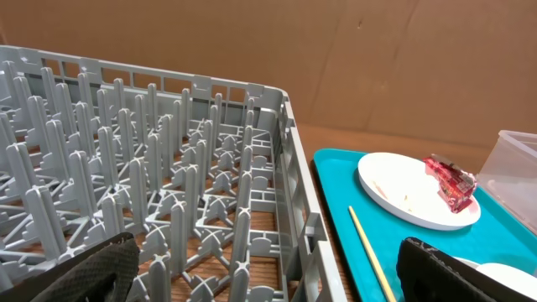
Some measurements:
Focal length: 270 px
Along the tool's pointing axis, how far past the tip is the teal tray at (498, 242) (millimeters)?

217 mm.

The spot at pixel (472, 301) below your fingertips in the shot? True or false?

True.

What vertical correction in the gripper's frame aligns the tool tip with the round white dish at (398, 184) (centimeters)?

Down 17.8 cm.

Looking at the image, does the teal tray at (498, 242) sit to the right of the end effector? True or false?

True.

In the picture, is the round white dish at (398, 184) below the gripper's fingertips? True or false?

False.

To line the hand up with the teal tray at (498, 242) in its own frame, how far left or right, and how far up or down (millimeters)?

Right 325 mm, down 210 mm.

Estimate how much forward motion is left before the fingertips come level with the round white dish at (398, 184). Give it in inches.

12.4 in.

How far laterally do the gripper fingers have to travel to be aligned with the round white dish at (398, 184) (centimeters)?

Right 21.5 cm.

